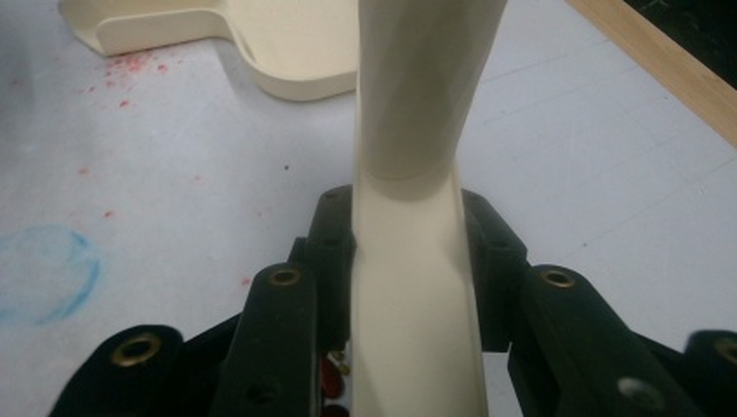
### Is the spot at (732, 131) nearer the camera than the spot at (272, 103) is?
No.

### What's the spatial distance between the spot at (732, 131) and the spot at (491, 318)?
0.310 m

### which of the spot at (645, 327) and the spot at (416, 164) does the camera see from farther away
The spot at (645, 327) is the farther one.

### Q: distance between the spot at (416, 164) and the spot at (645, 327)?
~0.167 m

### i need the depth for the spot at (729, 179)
Close to 0.238 m.

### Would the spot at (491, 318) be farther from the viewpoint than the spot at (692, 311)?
No.

